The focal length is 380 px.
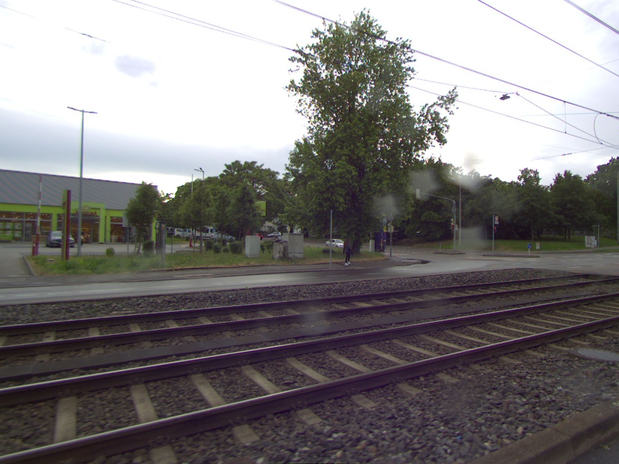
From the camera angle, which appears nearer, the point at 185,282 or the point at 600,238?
the point at 185,282

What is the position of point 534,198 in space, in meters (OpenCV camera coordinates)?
(30.00, -4.25, 50.03)

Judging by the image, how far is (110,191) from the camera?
160 ft

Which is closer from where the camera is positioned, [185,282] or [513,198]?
[185,282]

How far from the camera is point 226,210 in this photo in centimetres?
3879

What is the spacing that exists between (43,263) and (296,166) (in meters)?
14.9

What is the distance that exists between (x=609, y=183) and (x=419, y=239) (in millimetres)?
31686

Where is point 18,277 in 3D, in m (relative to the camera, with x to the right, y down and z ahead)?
(-10.50, 1.59, 13.99)

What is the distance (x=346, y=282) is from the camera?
1139 cm

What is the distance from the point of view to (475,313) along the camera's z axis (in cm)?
761

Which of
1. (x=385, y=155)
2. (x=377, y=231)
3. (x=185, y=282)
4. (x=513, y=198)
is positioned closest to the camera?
(x=185, y=282)

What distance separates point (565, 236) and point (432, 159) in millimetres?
21992

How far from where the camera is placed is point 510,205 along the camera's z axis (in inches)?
2062

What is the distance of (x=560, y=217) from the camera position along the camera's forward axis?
5065 centimetres

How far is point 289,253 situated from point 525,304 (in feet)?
53.6

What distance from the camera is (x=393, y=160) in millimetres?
25731

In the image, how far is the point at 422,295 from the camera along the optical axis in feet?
35.2

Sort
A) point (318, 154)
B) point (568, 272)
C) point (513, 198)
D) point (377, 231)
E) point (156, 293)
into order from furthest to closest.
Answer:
1. point (513, 198)
2. point (377, 231)
3. point (318, 154)
4. point (568, 272)
5. point (156, 293)

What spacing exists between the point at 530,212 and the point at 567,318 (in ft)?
161

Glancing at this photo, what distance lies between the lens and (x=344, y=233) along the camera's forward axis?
2525cm

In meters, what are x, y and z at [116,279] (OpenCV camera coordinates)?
(-7.40, 1.74, 14.76)

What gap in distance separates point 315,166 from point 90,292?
613 inches

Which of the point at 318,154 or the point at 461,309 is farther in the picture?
the point at 318,154
